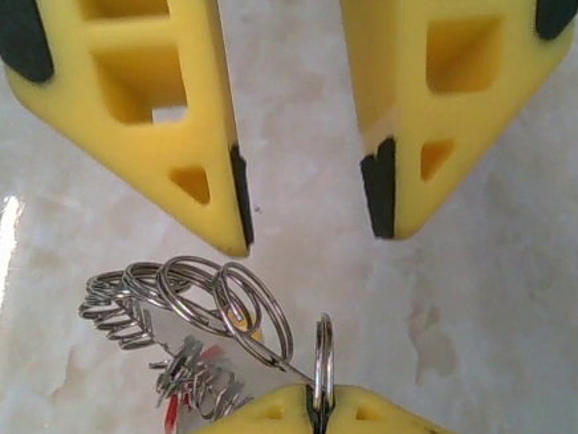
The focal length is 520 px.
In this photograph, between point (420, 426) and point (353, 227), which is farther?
point (353, 227)

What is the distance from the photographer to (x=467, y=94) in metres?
0.07

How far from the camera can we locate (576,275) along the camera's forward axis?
32.7 centimetres

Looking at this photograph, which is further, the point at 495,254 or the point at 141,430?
the point at 495,254

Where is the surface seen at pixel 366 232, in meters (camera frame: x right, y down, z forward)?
(0.047, 0.010, 0.313)

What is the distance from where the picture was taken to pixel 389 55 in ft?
0.24

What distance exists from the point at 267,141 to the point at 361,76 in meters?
0.23

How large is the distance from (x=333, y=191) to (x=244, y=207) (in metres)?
0.24

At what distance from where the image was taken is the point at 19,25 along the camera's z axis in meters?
0.07

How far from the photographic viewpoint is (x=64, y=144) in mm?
301

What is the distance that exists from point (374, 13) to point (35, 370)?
24.5 centimetres

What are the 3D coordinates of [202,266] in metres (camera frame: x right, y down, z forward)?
(-0.047, 0.027, 0.287)

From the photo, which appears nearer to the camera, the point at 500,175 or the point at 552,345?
the point at 552,345

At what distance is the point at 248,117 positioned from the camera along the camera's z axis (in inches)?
12.88

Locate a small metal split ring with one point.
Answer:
(321, 362)

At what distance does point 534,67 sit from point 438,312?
0.25 metres

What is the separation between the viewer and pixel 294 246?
302 millimetres

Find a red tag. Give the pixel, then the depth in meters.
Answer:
(171,413), 0.252 meters

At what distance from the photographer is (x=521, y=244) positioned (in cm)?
32.8
